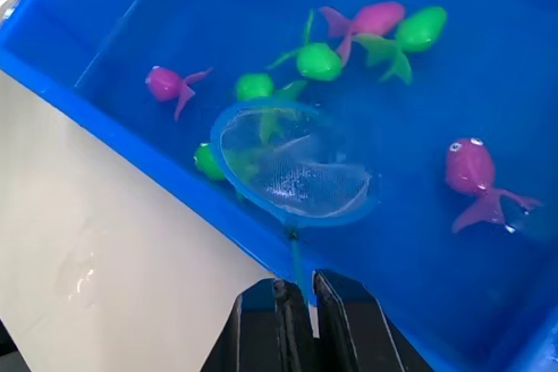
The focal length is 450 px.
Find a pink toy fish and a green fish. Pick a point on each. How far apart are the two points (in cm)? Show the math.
Pink toy fish: pixel (471, 168), depth ~ 17.4 cm
Green fish: pixel (417, 32), depth ~ 19.3 cm
Difference in the image plane ~ 6.5 cm
Depth difference = 19.3 - 17.4 = 1.9 cm
Distance = sqrt(difference in the image plane**2 + depth difference**2) = sqrt(6.5**2 + 1.9**2) = 6.8 cm
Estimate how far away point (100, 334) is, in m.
0.258
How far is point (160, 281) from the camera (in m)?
0.247
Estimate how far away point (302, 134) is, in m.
0.190
